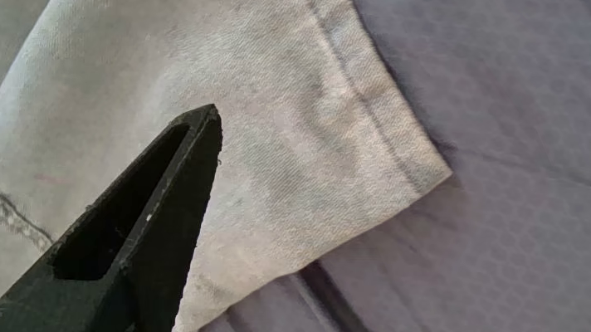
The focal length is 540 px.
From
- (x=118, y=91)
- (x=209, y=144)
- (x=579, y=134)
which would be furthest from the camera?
(x=118, y=91)

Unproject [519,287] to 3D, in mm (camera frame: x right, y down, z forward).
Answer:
(98, 53, 223)

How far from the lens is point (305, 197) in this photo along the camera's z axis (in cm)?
24.1

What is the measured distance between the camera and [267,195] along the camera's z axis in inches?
9.79

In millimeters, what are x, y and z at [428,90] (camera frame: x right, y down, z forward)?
(56, -32, 220)

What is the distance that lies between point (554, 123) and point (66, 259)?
0.18m

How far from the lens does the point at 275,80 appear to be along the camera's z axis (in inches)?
9.49

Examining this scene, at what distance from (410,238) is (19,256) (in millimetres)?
285

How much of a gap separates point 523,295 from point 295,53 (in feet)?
0.48

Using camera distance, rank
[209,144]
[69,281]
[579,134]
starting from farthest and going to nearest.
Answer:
[579,134] > [209,144] > [69,281]

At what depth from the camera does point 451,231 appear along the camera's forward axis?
23.2 cm

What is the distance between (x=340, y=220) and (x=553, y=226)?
91mm

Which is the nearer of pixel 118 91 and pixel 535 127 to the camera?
pixel 535 127

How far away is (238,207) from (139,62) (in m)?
0.10

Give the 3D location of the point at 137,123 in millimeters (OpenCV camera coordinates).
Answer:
(-85, -24, 308)

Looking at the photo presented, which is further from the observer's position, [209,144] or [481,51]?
[481,51]

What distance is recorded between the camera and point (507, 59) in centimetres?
20.3

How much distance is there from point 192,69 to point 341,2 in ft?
0.28

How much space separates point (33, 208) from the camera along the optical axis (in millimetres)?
370

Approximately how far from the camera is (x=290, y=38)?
0.772 feet

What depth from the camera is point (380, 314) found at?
0.865ft

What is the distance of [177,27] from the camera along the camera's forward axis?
27.0 centimetres

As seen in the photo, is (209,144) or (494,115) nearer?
(209,144)
